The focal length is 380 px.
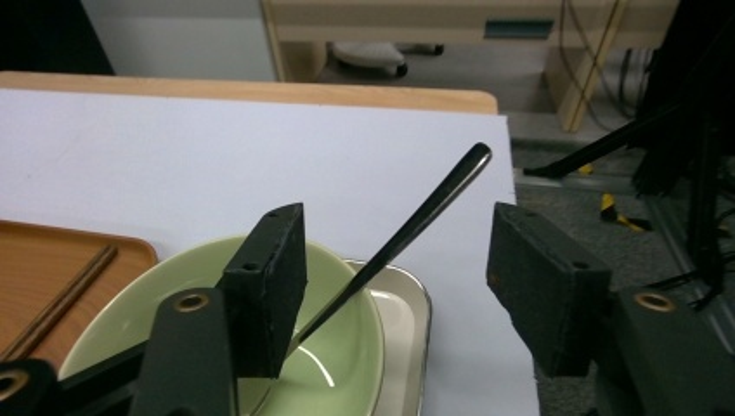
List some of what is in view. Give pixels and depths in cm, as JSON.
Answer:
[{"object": "spoon", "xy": [408, 234], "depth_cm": 13.8}]

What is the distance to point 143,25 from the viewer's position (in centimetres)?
147.8

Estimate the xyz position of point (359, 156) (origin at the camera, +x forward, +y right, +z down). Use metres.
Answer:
(0.344, -0.005, -0.047)

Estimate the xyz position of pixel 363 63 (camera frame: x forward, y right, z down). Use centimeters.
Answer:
(185.7, -1.2, -72.0)

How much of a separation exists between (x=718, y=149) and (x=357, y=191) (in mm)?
1090

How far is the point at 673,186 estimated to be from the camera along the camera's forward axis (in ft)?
3.688

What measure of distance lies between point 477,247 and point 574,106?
137.1cm

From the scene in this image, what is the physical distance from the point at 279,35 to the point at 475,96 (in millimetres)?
1209

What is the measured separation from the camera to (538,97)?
1658mm

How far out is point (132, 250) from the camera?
10.39 inches

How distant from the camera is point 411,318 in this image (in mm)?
220

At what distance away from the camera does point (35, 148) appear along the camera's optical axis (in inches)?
15.37

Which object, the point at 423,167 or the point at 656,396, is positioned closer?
the point at 656,396

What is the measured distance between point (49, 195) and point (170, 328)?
14.38 inches

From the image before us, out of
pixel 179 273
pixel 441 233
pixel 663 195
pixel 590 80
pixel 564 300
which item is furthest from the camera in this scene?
pixel 590 80

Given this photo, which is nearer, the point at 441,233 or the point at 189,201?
the point at 441,233

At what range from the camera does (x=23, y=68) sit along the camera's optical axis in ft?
4.020

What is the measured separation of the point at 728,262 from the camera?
97.3 cm
